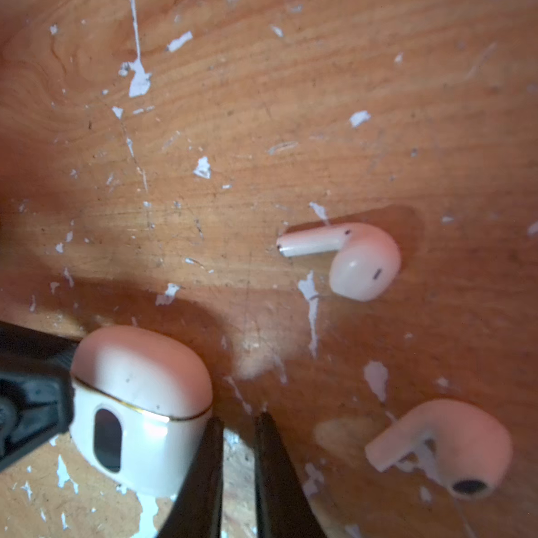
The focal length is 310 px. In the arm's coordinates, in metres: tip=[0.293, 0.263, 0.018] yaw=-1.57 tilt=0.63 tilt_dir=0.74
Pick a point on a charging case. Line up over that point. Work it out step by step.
Charging case: at (140, 377)
Spot straight below the gripper: (250, 424)
Gap right in the picture ≈ -0.026 m
Gap up in the picture ≈ 0.018 m
Picture right, in the arm's axes = (cos(yaw), sin(yaw)) = (cos(-1.57), sin(-1.57)) = (0.001, -1.000)
Picture up, in the arm's axes = (-sin(yaw), cos(yaw)) = (1.000, 0.001)
Move = gap right × picture right + gap up × picture up = -0.026 × (0.001, -1.000) + 0.018 × (1.000, 0.001) = (0.018, 0.026) m
Target = tip + move = (0.293, 0.263) + (0.018, 0.026) = (0.311, 0.289) m
Length of the move = √(0.018² + 0.026²) = 0.032 m
Lined up already (within 0.02 m)? 0.032 ≥ 0.02, so no
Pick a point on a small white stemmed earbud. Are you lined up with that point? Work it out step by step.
Small white stemmed earbud: at (446, 429)
Spot straight below the gripper: (250, 424)
Gap right in the picture ≈ 0.053 m
Gap up in the picture ≈ 0.013 m
Picture right, in the arm's axes = (cos(yaw), sin(yaw)) = (cos(-1.57), sin(-1.57)) = (0.001, -1.000)
Picture up, in the arm's axes = (-sin(yaw), cos(yaw)) = (1.000, 0.001)
Move = gap right × picture right + gap up × picture up = 0.053 × (0.001, -1.000) + 0.013 × (1.000, 0.001) = (0.013, -0.053) m
Target = tip + move = (0.293, 0.263) + (0.013, -0.053) = (0.306, 0.210) m
Length of the move = √(0.013² + (-0.053)²) = 0.055 m
Lined up (within 0.02 m)? 0.055 ≥ 0.02, so no
